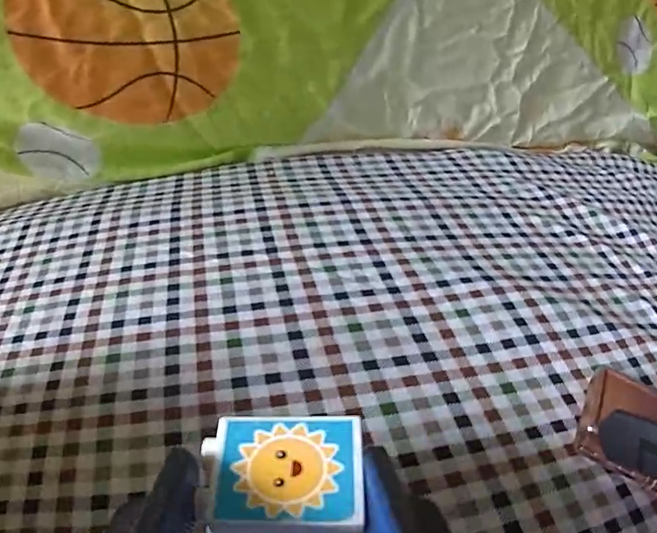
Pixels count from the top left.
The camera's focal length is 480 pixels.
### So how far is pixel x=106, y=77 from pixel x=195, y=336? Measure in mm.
198 mm.

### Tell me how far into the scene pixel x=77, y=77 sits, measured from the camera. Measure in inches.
11 in.

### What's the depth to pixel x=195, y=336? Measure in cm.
21 cm.

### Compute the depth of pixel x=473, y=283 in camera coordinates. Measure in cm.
25 cm.

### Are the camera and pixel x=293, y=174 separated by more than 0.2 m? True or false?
True.

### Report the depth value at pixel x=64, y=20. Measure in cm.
24 cm.

